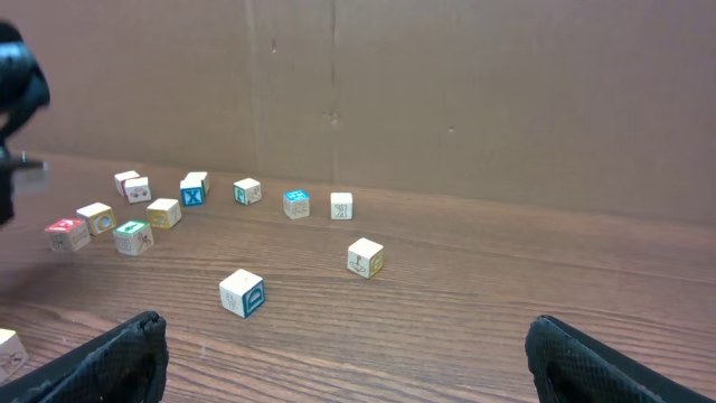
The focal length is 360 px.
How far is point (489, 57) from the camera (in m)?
0.522
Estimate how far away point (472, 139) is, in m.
0.575
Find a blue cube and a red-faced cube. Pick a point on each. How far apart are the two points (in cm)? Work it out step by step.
Blue cube: at (192, 195), depth ~ 55.4 cm
Red-faced cube: at (65, 233), depth ~ 42.7 cm
Offset in the image plane ~ 10.7 cm
Depth offset = 55.4 - 42.7 = 12.7 cm
Distance = sqrt(offset in the image plane**2 + depth offset**2) = sqrt(10.7**2 + 12.7**2) = 16.6 cm
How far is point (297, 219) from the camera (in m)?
0.527
